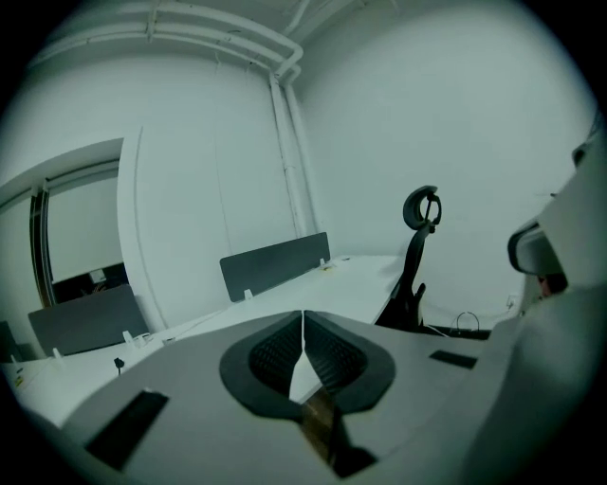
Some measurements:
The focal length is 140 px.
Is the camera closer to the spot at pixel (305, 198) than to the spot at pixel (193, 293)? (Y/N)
N
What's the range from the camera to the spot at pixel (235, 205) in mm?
818
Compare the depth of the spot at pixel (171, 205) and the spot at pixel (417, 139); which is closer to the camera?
spot at pixel (171, 205)
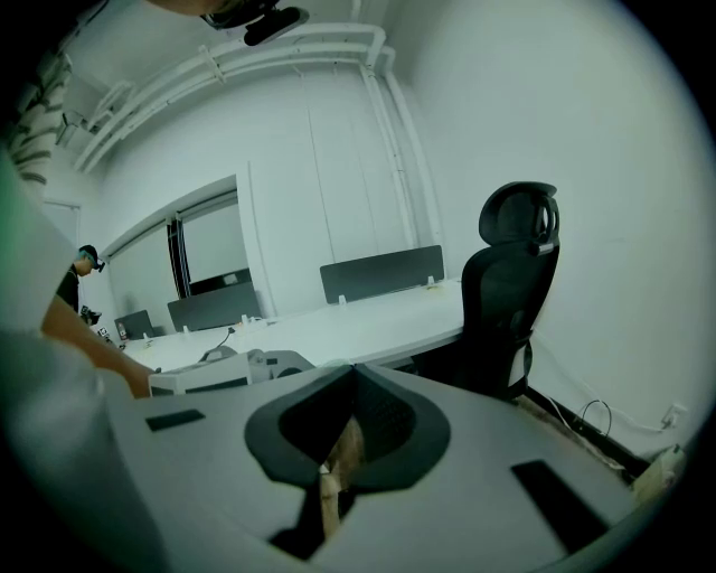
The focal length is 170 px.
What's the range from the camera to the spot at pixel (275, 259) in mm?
1053
